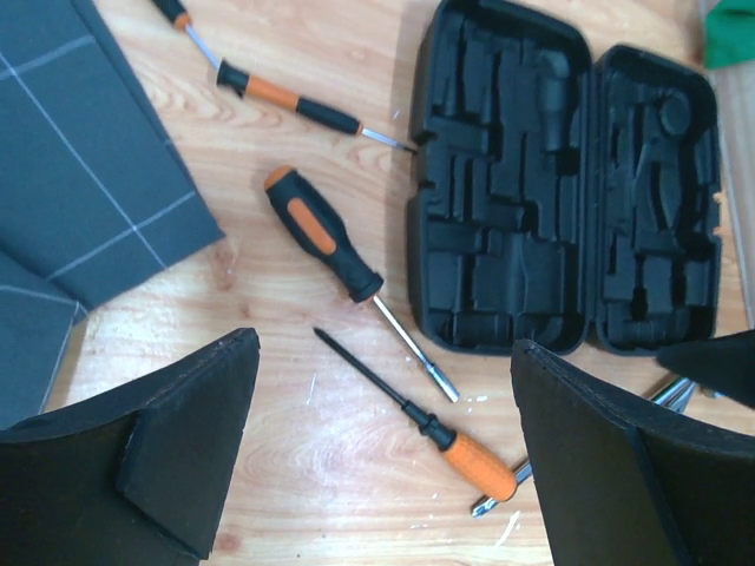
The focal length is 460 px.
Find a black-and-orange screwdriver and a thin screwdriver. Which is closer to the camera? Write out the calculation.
Black-and-orange screwdriver: at (248, 85), depth ~ 27.6 cm
Thin screwdriver: at (467, 456), depth ~ 31.8 cm
Depths: 27.6 < 31.8
Closer: black-and-orange screwdriver
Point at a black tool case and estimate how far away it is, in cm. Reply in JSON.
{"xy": [562, 215], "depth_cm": 35.2}
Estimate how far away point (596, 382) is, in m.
0.102
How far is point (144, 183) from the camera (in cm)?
25.7
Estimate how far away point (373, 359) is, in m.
0.318
